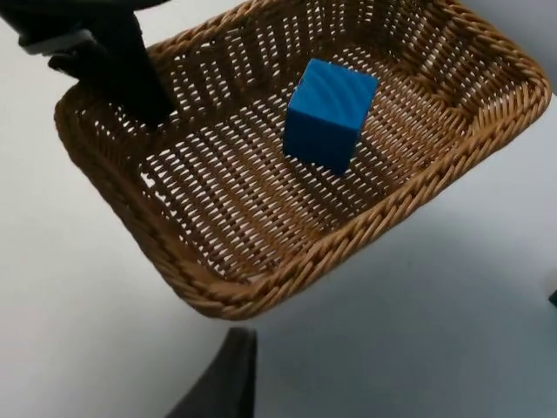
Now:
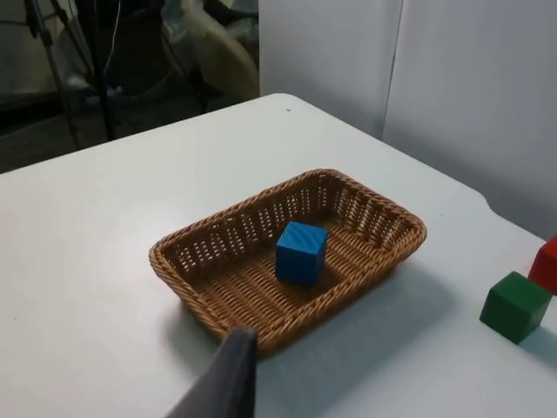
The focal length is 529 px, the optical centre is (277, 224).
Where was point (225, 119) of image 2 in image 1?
out of view
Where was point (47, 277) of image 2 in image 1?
out of view
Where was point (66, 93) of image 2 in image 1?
out of view
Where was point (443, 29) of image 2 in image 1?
out of view
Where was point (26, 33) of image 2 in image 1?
out of view
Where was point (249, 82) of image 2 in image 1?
out of view
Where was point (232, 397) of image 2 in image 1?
on the gripper
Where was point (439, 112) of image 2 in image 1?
out of view
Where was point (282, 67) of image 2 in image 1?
out of view
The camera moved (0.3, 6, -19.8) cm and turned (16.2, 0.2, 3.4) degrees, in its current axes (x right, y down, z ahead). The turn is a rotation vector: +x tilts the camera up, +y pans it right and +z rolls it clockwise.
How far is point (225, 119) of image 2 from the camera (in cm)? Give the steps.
Same point in image 1: out of view, so can't triangulate
Depth by eye ≈ 100.4 cm
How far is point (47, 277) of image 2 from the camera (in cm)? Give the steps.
Same point in image 1: out of view, so can't triangulate
Depth by eye ≈ 64.5 cm
